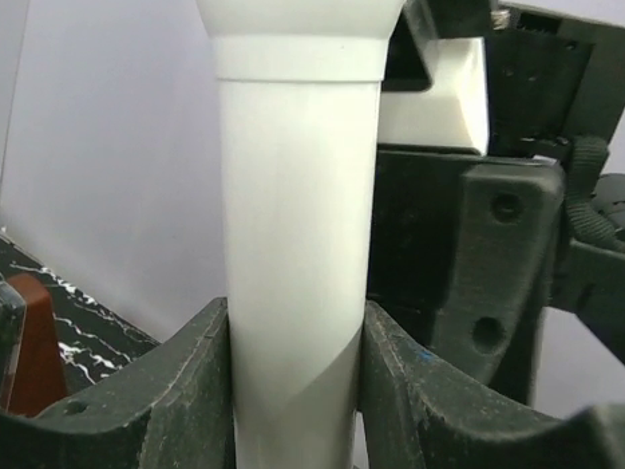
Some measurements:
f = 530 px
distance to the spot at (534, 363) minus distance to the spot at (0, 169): -62 centimeters
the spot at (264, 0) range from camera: 9 centimeters
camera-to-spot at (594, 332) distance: 22 centimeters
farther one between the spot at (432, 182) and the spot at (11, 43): The spot at (11, 43)
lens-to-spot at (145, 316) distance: 76 centimeters
